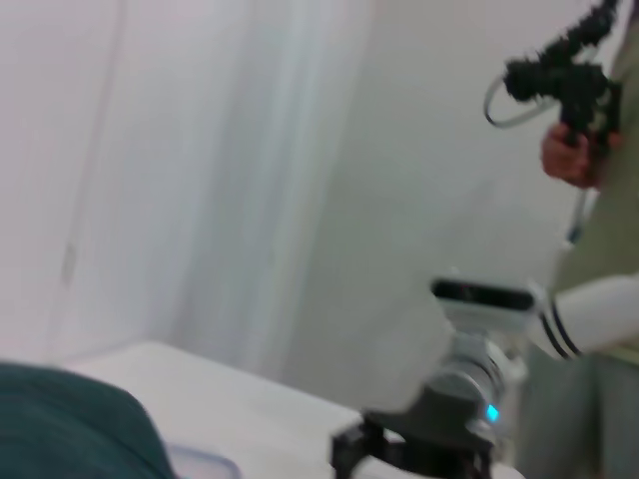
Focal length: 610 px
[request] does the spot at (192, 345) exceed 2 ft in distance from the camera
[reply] yep
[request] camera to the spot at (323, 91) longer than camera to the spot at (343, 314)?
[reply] nope
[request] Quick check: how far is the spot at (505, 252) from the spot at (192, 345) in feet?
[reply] approximately 2.8 ft
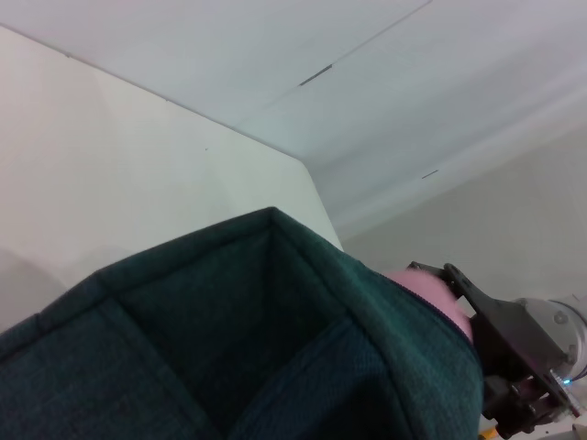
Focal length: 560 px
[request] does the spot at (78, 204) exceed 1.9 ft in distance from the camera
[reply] nope
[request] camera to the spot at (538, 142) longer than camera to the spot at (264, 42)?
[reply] yep
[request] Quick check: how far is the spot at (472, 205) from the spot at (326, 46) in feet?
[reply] approximately 3.2 ft
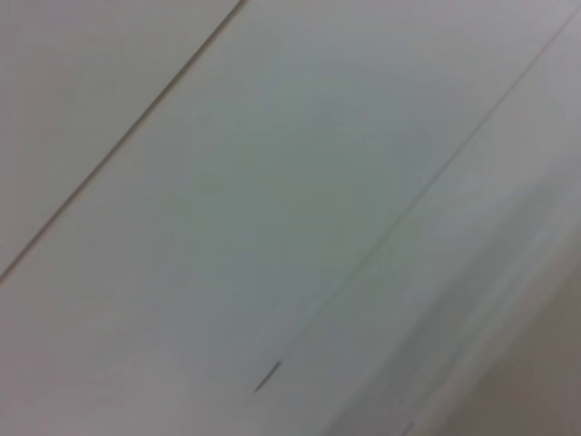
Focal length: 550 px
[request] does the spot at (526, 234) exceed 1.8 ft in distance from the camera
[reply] yep
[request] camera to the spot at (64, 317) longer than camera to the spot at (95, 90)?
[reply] yep
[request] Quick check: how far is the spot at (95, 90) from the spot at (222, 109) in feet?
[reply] approximately 0.3 ft
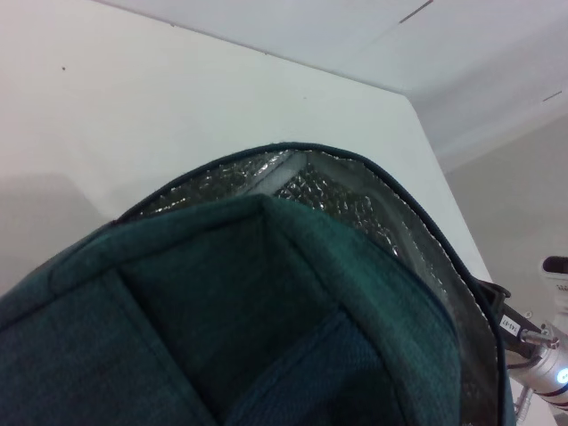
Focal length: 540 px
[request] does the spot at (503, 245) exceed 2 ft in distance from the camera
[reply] yep
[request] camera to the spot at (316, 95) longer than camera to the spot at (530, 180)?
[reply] nope
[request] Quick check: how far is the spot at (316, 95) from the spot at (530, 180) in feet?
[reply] approximately 3.2 ft
